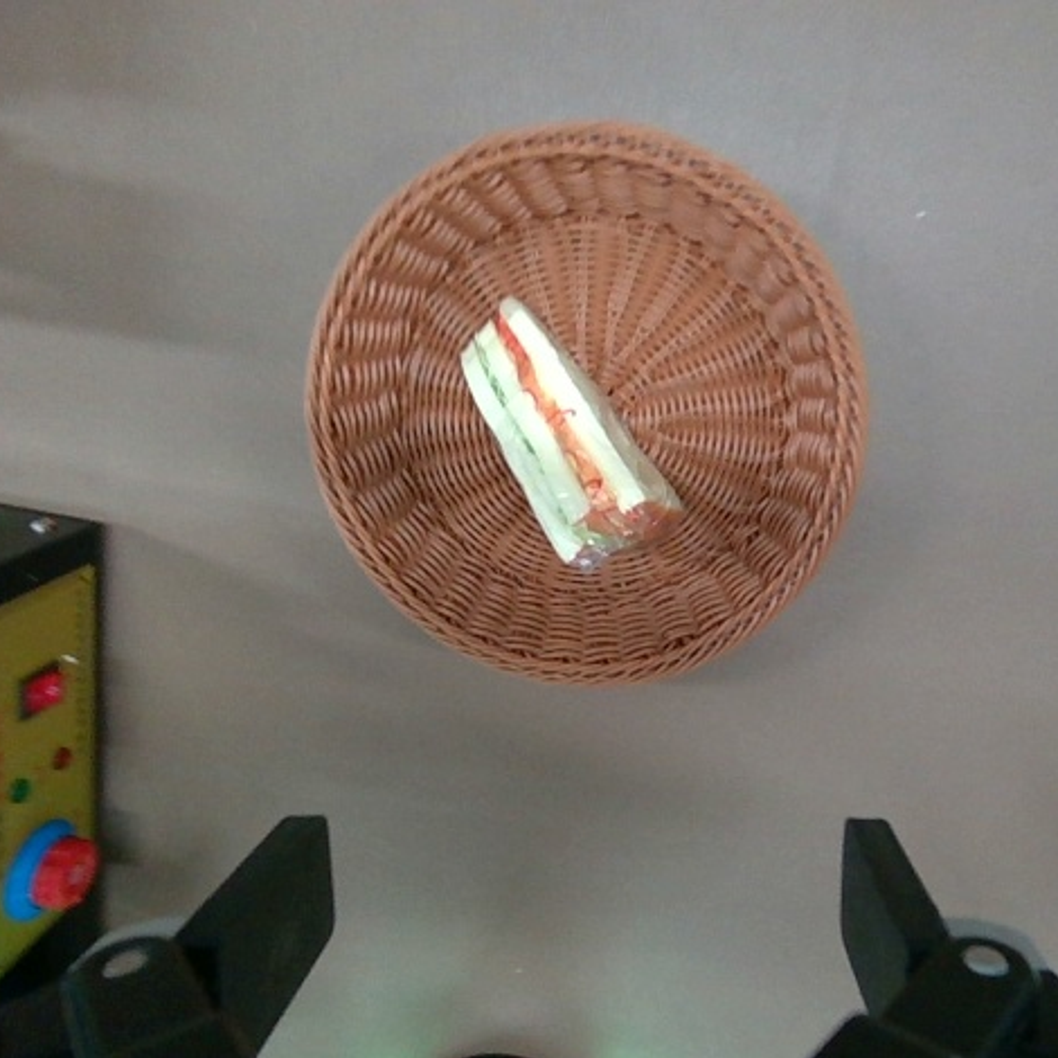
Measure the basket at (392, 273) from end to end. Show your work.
Real span ~ 29.1 cm
Edge pixels: (309, 419), (864, 389)
Span in the image = sqrt((864 - 309)**2 + (419 - 389)**2) = 556 px
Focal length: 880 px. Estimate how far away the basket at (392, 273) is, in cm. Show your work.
Depth = focal length * real span / span in the image = 880 * 29.1 / 556 = 46.1 cm
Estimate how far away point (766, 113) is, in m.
0.46
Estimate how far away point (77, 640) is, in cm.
51.9
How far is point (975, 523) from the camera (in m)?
0.52
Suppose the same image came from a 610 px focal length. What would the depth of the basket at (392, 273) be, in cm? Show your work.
Depth = focal length * real span / span in the image = 610 * 29.1 / 556 = 31.9 cm
